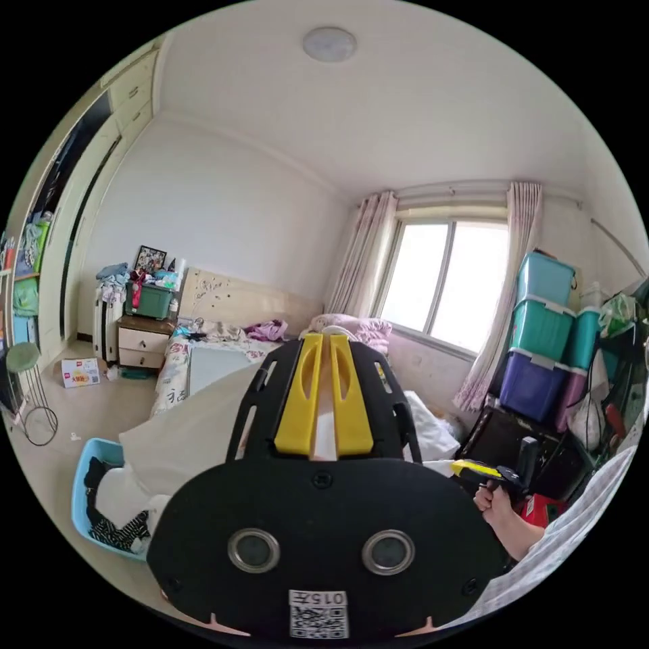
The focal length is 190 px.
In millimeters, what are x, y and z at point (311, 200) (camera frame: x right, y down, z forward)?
(-237, -2017, 2513)

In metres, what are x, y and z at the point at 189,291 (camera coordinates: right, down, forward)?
(-1.561, -0.455, 1.795)

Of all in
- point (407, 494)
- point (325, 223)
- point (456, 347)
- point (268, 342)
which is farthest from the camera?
point (325, 223)

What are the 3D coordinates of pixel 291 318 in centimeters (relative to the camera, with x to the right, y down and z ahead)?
(-53.5, -19.4, 276.4)

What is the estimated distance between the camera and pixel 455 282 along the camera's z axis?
1.872m

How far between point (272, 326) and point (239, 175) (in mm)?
2034

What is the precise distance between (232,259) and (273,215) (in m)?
0.821

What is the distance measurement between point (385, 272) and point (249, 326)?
199.9 centimetres

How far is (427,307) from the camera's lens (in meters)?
2.109

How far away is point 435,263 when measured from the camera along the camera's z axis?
2.090 m

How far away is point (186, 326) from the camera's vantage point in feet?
5.173

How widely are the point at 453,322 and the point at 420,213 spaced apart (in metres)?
1.620

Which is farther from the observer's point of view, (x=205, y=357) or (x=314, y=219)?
(x=314, y=219)

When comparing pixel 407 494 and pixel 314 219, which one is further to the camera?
pixel 314 219

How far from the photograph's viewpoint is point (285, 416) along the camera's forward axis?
0.071 meters

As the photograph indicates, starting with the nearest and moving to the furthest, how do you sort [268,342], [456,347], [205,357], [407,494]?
[407,494] < [205,357] < [456,347] < [268,342]

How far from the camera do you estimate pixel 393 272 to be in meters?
2.535

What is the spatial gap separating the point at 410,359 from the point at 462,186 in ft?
7.445

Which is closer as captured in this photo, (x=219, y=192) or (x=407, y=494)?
(x=407, y=494)

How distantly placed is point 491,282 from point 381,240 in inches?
58.83

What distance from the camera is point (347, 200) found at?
9.555 ft

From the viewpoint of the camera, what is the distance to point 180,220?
153.6cm

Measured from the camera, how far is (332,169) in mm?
2199
